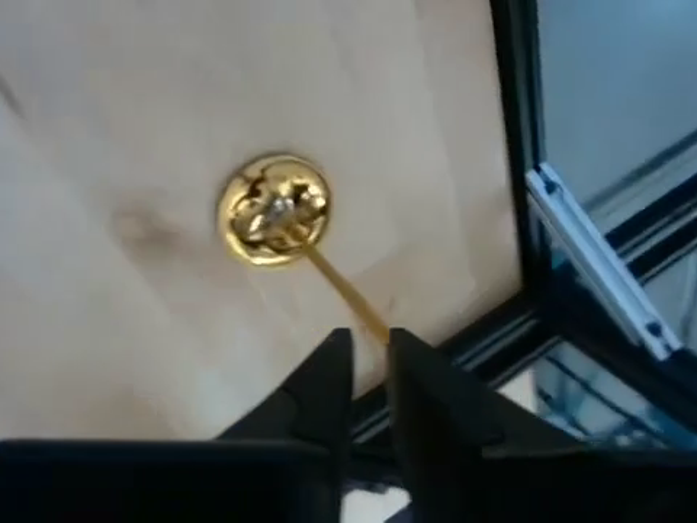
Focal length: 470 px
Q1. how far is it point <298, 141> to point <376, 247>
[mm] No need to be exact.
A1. 91 millimeters

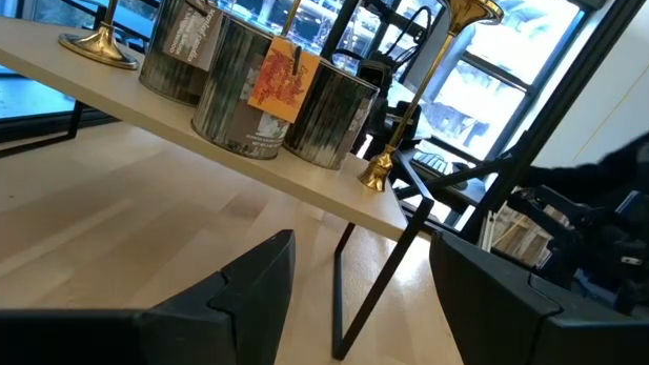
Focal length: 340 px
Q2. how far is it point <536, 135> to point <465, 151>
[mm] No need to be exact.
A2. 2944 millimeters

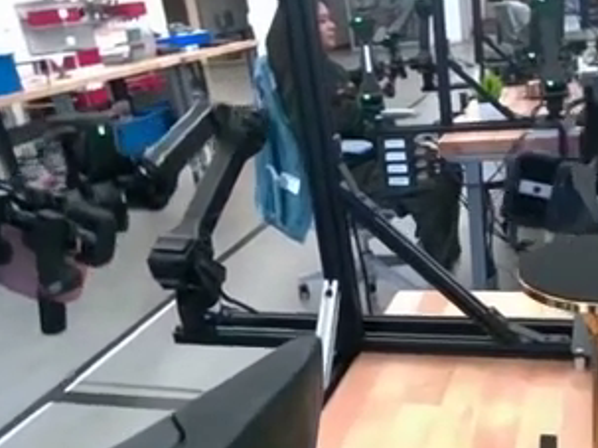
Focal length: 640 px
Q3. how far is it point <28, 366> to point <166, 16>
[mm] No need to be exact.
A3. 3693 millimeters

